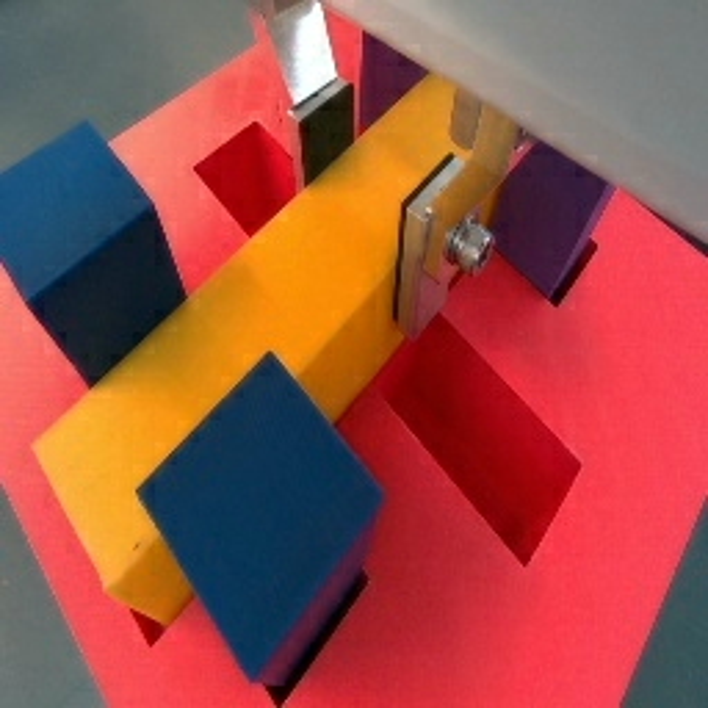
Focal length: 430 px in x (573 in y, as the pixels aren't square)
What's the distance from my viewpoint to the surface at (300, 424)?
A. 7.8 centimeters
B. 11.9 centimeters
A.
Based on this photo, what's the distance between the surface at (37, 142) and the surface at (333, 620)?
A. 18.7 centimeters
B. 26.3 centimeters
B.
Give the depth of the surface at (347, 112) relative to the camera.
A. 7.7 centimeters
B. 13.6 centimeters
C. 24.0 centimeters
B.
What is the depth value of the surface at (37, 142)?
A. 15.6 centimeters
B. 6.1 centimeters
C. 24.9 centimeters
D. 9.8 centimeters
C.
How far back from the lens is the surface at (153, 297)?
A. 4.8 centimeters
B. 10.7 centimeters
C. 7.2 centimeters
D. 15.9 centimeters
B.
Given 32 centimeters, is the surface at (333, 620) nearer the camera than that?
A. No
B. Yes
B.
